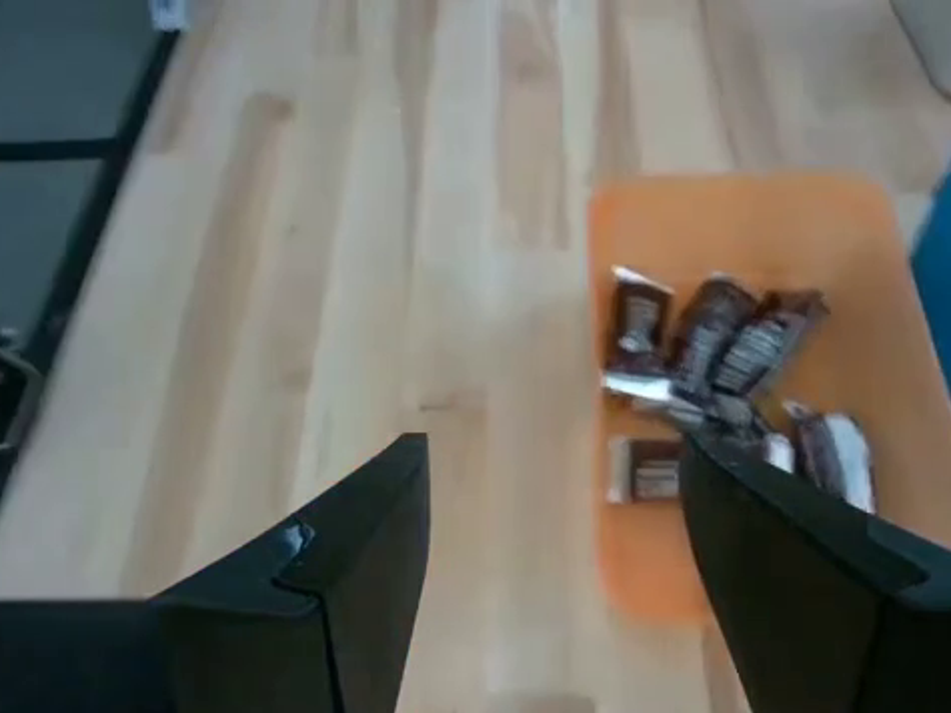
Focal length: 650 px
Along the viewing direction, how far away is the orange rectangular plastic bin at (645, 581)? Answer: About 0.269 metres.
